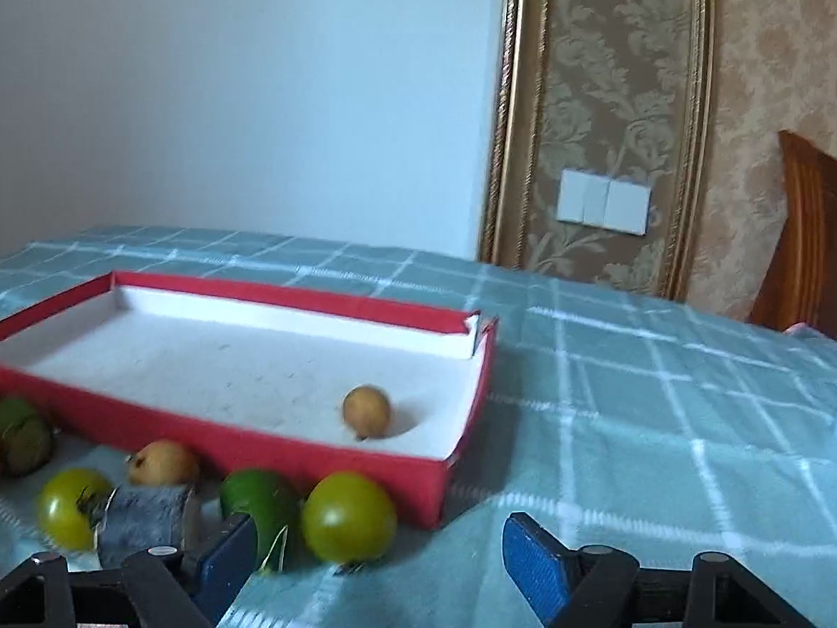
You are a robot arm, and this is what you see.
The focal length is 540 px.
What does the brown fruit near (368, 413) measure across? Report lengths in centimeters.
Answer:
2.5 centimeters
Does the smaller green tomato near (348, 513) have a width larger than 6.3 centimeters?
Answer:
no
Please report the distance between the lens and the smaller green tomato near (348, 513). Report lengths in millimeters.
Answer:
183 millimeters
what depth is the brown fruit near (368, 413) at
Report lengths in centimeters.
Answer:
26.6 centimeters
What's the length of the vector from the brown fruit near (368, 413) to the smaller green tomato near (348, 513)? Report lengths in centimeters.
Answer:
8.9 centimeters
